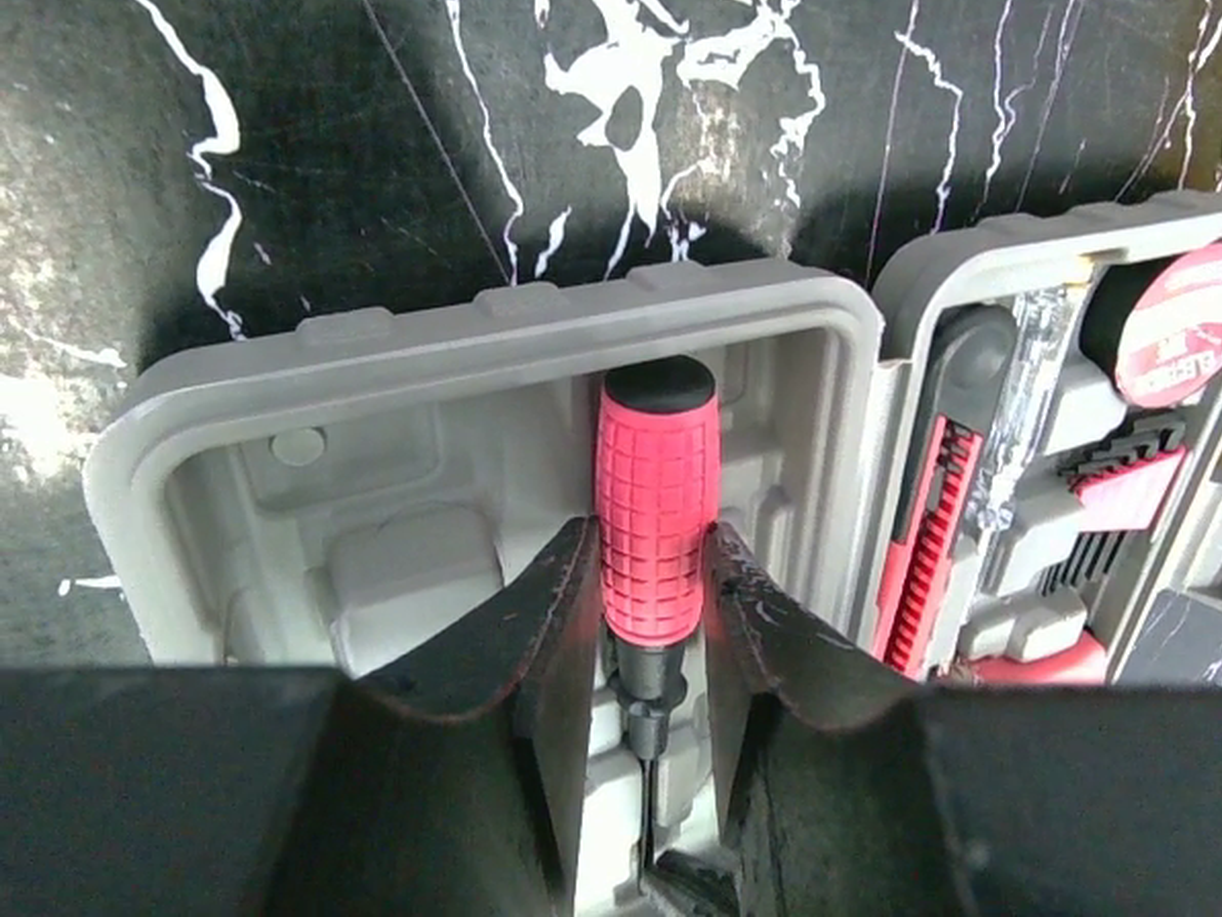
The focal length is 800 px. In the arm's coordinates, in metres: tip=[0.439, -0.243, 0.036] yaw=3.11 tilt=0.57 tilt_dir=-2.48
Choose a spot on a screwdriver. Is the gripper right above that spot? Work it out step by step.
Screwdriver: pixel (659, 423)
Spot straight below the gripper: (648, 535)
Gap right in the image ≈ -0.001 m
Gap up in the image ≈ 0.027 m
Image right, in the arm's axes = (cos(yaw), sin(yaw)) = (cos(3.11), sin(3.11)) = (-1.000, 0.032)
Image up, in the arm's axes = (-sin(yaw), cos(yaw)) = (-0.032, -1.000)
Move = gap right × image right + gap up × image up = -0.001 × (-1.000, 0.032) + 0.027 × (-0.032, -1.000) = (0.000, -0.027) m
New position = tip + move = (0.439, -0.243) + (0.000, -0.027) = (0.439, -0.270) m
Length of the move = √(0.000² + (-0.027)²) = 0.027 m
Lined up (within 0.02 m)? 0.027 ≥ 0.02, so no
